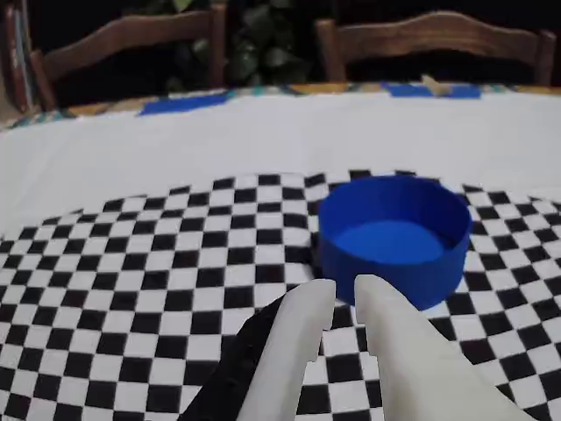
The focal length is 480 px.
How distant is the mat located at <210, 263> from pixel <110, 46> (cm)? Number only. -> 60.5
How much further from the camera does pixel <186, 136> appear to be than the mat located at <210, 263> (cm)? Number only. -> 17.8
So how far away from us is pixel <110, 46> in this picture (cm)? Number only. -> 74.4
